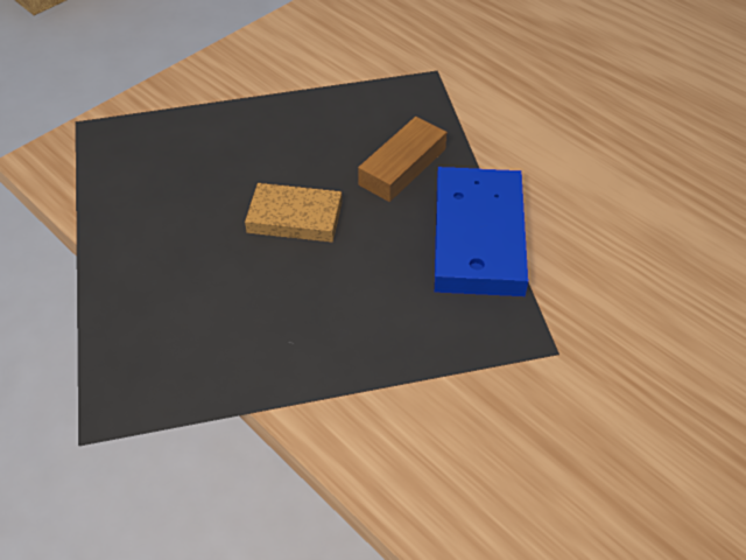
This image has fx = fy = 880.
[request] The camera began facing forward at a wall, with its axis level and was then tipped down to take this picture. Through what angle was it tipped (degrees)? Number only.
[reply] 51
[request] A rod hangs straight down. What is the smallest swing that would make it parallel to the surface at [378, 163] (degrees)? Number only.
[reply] 90
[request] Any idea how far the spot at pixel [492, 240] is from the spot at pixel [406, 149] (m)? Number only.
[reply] 0.13
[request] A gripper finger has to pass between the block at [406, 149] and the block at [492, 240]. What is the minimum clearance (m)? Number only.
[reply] 0.02
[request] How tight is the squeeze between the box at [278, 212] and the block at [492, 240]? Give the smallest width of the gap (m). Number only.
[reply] 0.09
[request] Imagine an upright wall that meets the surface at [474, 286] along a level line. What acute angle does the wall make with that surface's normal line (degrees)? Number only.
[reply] 90
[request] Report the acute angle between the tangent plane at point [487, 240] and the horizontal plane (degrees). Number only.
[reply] 0
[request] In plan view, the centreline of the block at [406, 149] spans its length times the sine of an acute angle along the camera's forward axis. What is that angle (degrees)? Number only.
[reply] 52
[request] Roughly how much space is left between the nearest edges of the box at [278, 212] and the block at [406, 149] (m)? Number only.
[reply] 0.03
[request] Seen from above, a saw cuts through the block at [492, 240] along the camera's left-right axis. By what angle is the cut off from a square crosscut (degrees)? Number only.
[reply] 4
